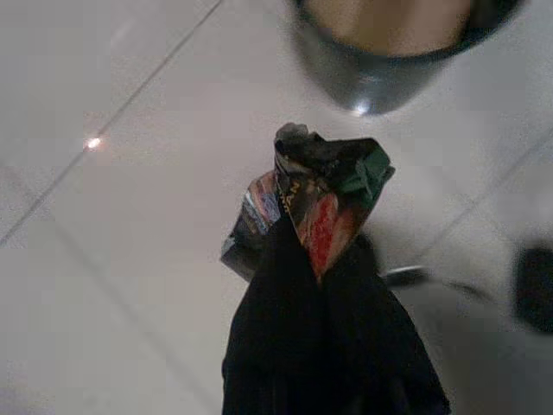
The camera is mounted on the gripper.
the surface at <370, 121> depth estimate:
57.9 cm
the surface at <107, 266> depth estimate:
61.7 cm
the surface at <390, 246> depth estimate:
56.7 cm
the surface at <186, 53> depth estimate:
60.8 cm
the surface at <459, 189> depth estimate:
55.8 cm
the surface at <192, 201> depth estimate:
59.7 cm
